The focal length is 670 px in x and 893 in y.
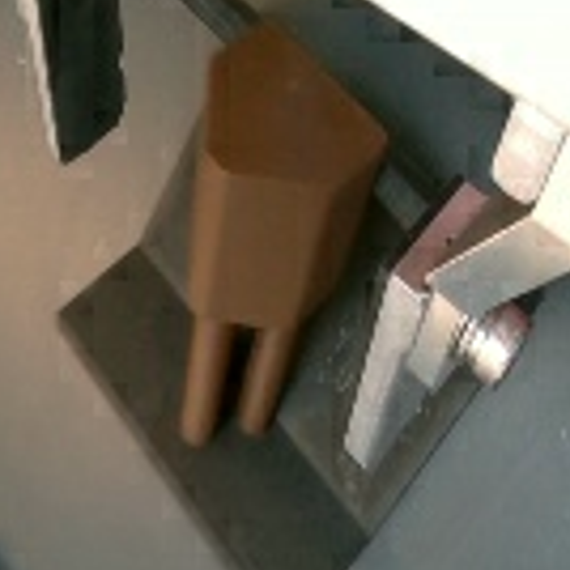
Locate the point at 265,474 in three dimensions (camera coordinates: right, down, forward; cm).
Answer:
(-0.7, 4.8, 22.4)

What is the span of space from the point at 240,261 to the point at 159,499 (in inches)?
5.09

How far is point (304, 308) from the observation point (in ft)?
0.57

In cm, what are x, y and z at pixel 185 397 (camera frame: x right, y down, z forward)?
(-3.3, 2.8, 21.4)

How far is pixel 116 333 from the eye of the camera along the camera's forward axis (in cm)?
23.6

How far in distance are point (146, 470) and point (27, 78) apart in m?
0.14

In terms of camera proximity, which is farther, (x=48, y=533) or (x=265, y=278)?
(x=48, y=533)

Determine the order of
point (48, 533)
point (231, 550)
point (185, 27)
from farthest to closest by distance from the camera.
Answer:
point (48, 533)
point (185, 27)
point (231, 550)

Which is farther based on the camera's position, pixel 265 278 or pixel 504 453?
pixel 504 453

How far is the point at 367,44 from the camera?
229 mm

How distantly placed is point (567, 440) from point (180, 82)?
16.1 cm

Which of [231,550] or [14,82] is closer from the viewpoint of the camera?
[231,550]

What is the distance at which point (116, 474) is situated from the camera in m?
0.27

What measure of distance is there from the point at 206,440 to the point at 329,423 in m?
0.04

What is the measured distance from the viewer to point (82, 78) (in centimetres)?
15.6

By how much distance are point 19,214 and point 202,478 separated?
0.451ft

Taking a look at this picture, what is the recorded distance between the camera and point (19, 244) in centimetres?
29.0

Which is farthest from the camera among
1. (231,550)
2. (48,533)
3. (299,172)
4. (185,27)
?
(48,533)

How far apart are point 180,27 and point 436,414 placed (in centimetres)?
14.1

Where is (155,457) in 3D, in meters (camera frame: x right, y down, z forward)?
(-0.044, 0.044, 0.220)

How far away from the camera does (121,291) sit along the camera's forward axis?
0.802 feet

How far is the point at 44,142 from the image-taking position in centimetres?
28.3

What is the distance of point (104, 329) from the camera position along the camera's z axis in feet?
0.77
